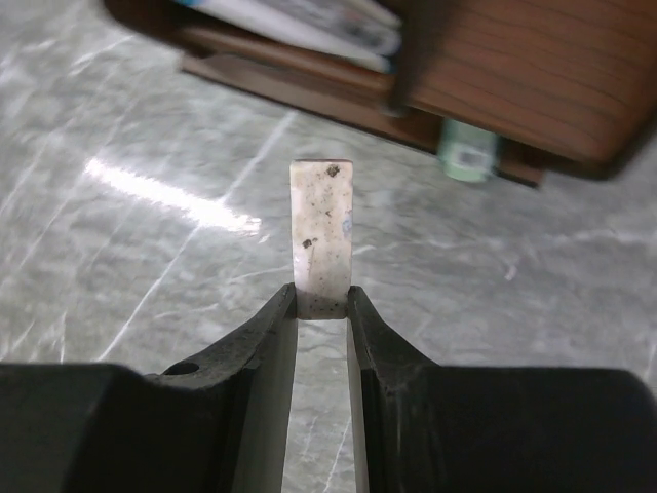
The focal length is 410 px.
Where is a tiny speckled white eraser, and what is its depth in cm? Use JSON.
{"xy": [320, 184], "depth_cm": 12.7}
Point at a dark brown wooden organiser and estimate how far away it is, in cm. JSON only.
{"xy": [555, 76], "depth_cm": 12.8}
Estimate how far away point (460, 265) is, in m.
0.238
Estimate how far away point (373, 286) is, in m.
0.246
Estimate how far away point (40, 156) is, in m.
0.245
